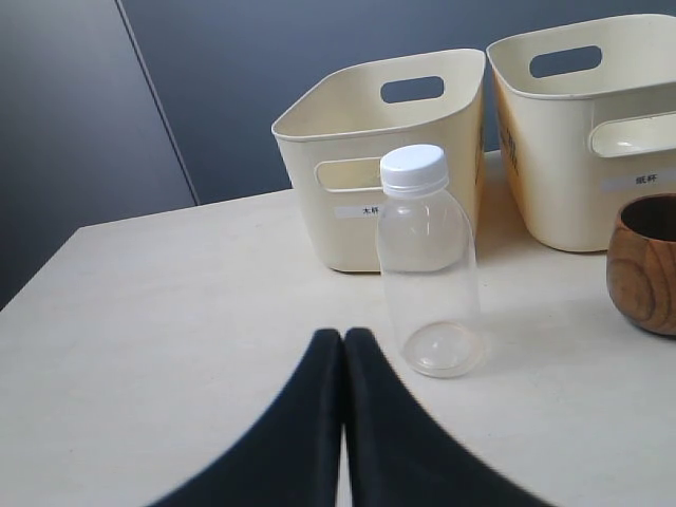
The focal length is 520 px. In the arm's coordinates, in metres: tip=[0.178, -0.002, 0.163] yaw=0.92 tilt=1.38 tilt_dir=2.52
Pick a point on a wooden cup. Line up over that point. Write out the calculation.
Wooden cup: pixel (646, 265)
Where the gripper would land: below the image
Error right in the image ≈ 0.174 m
Error up in the image ≈ 0.187 m
Image right, in the arm's axes = (cos(yaw), sin(yaw)) = (cos(0.92), sin(0.92)) = (0.606, 0.796)
Image up, in the arm's axes = (-sin(yaw), cos(yaw)) = (-0.796, 0.606)
Move = error right × image right + error up × image up = 0.174 × (0.606, 0.796) + 0.187 × (-0.796, 0.606) = (-0.043, 0.252) m
New position = tip + move = (0.178, -0.002) + (-0.043, 0.252) = (0.135, 0.250) m
Length of the move = √((-0.043)² + 0.252²) = 0.256 m
Lined up already (within 0.02 m)? 0.256 ≥ 0.02, so no
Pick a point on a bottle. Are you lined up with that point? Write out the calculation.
Bottle: pixel (425, 265)
Where the gripper would land: below the image
Error right in the image ≈ 0.037 m
Error up in the image ≈ 0.183 m
Image right, in the arm's axes = (cos(yaw), sin(yaw)) = (cos(0.92), sin(0.92)) = (0.606, 0.796)
Image up, in the arm's axes = (-sin(yaw), cos(yaw)) = (-0.796, 0.606)
Move = error right × image right + error up × image up = 0.037 × (0.606, 0.796) + 0.183 × (-0.796, 0.606) = (-0.123, 0.140) m
New position = tip + move = (0.178, -0.002) + (-0.123, 0.140) = (0.055, 0.138) m
Length of the move = √((-0.123)² + 0.140²) = 0.186 m
Lined up (within 0.02 m)? 0.186 ≥ 0.02, so no
